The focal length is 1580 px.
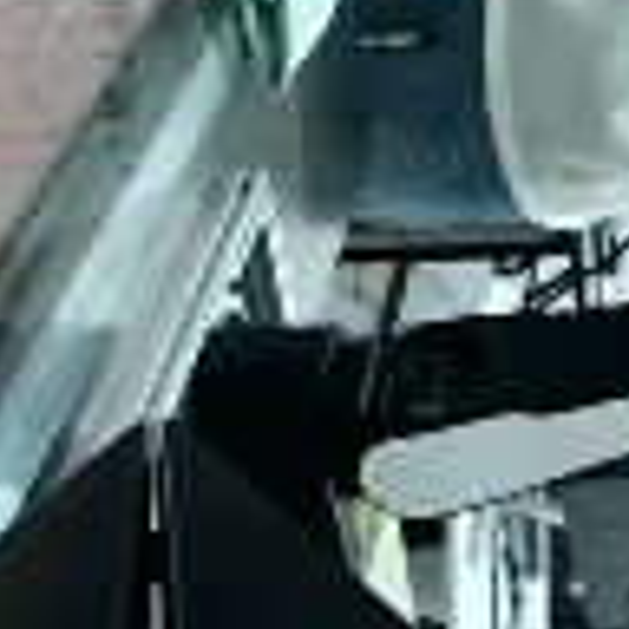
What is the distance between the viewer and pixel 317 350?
791 millimetres

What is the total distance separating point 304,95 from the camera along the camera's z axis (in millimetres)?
1101

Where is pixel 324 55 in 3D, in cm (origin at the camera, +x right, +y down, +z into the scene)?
(0.7, -19.0, 115.8)

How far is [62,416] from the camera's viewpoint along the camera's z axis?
68.3 centimetres

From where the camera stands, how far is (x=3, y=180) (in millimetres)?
657

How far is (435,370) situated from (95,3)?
0.246 meters

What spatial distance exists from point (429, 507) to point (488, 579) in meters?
1.038

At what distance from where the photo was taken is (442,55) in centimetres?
139.3

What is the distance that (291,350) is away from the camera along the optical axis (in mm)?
797

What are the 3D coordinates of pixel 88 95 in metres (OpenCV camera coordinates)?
(-0.108, -0.105, 0.747)

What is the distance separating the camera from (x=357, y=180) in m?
1.262

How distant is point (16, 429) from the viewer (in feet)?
2.110

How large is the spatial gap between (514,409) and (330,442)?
9.0 cm

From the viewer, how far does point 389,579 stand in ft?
3.877

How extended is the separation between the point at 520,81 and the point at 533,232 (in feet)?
6.479

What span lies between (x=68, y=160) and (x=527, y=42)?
0.689 meters

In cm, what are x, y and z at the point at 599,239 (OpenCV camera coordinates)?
(55.3, -14.9, 314.5)

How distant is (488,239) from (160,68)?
2551 millimetres
